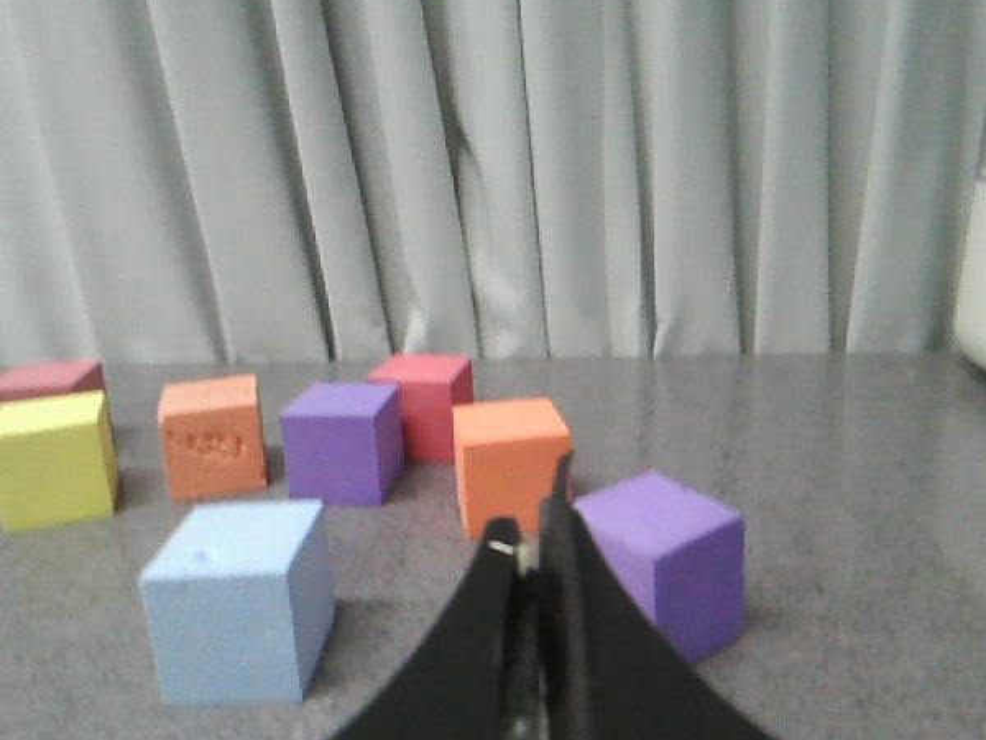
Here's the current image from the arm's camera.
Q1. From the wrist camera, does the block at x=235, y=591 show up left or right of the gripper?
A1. left

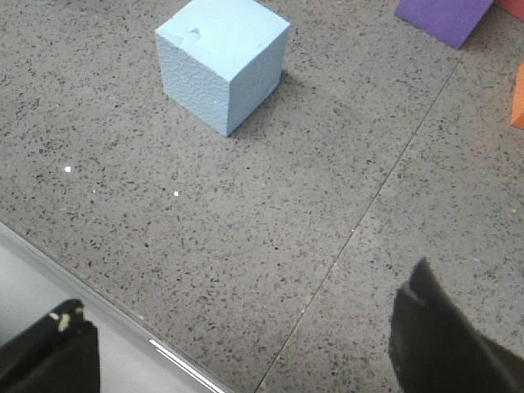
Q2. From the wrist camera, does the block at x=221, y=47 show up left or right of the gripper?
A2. left

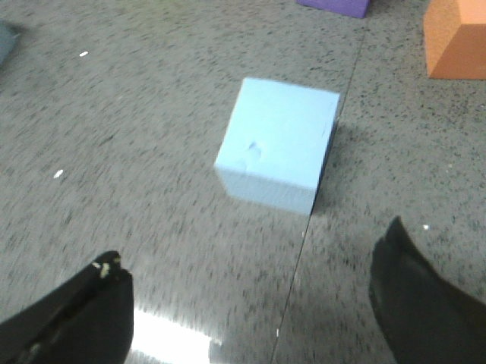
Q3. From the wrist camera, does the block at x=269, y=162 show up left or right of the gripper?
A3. right

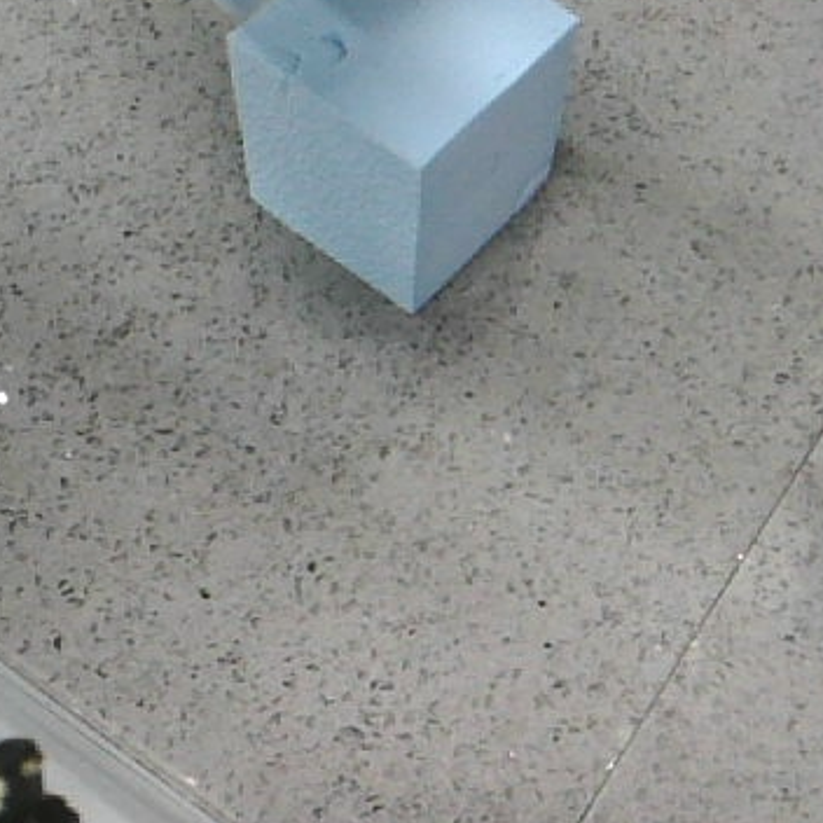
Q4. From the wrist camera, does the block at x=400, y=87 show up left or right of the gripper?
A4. left

